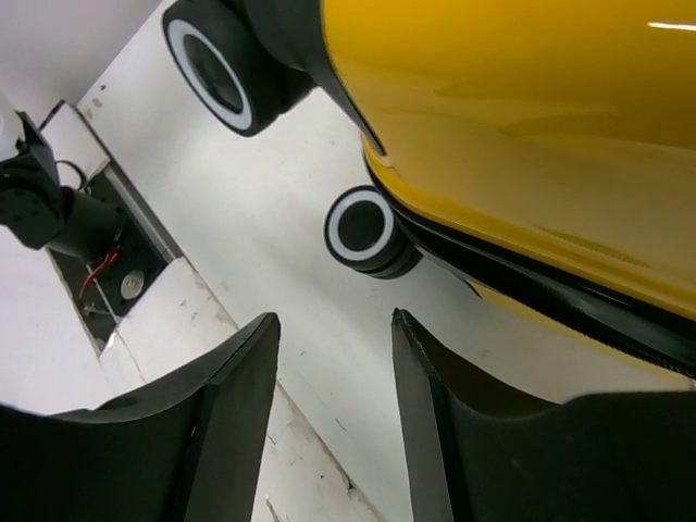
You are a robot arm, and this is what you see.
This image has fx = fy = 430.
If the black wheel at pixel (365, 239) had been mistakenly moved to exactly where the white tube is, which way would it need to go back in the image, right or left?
right
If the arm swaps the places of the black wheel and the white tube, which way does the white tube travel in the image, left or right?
right
